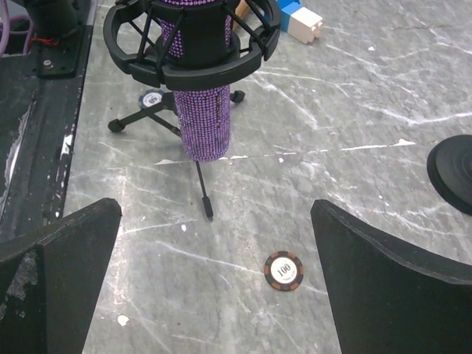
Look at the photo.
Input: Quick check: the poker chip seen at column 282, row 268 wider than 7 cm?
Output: No
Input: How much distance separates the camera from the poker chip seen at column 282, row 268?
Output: 34.3 cm
